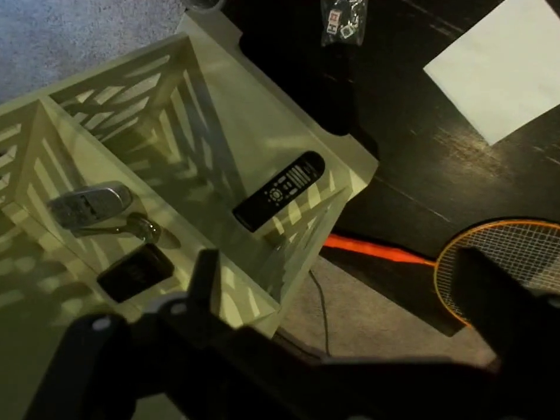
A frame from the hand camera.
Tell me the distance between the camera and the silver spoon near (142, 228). 522 mm
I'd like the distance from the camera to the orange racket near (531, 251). 809 mm
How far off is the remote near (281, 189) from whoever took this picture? 789 mm
